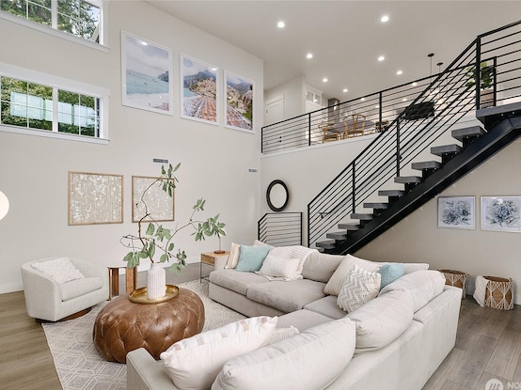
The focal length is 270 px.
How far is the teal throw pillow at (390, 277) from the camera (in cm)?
270.5
